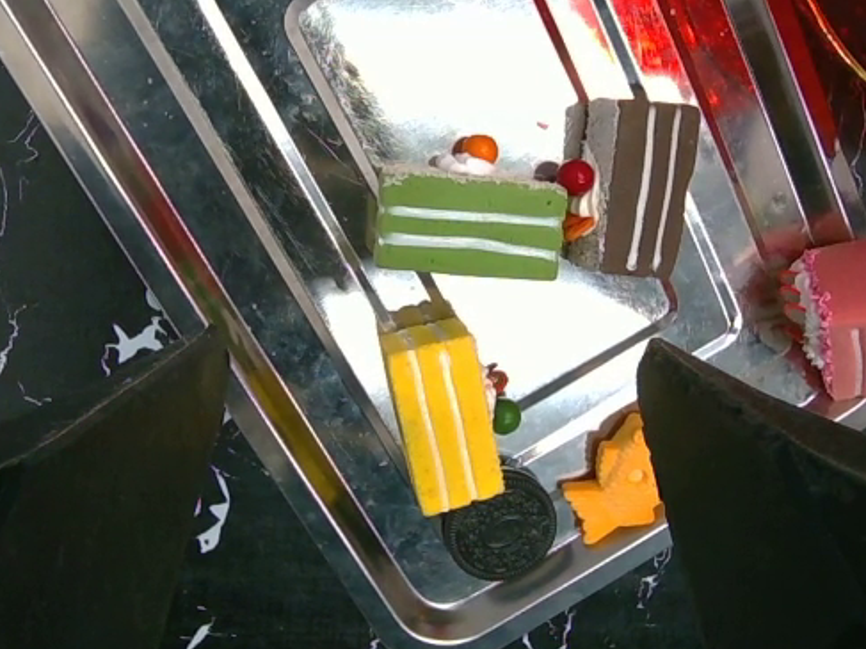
Q1. Let me know the depth of the black cookie located at (498,539). (in centimeters) Digits only.
A1. 28.1

Q2. To grasp the yellow sweet located at (436,376), what opening width is needed? (in centimeters) Digits only.
A2. 3.2

Q3. how long is the yellow sweet located at (436,376) actually, not in the image
(in centimeters) Digits only.
A3. 7.4

Q4. Based on this photo, what's the distance between the black cookie located at (498,539) and the silver tray located at (239,16)? (in centimeters) Digits only.
A4. 22.2

